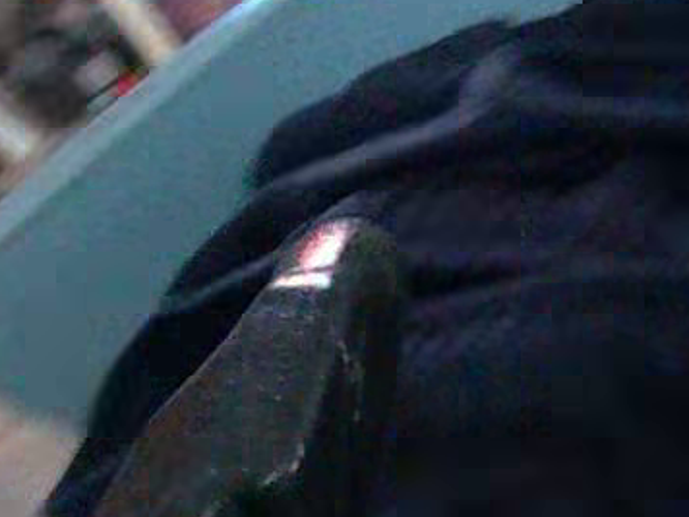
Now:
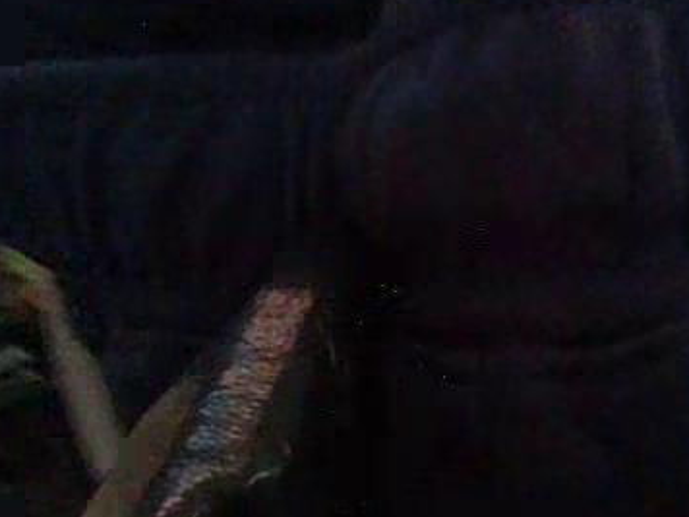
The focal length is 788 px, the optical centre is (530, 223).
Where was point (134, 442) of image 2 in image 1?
on the gripper
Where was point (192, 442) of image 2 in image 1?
on the gripper
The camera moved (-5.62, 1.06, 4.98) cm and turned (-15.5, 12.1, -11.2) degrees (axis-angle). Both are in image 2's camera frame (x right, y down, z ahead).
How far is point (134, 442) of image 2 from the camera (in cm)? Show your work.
Same point in image 1: it moves with the camera, so can't triangulate
Depth: about 6.0 cm
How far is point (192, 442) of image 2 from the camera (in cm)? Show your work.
Same point in image 1: it moves with the camera, so can't triangulate
Depth: about 5.9 cm
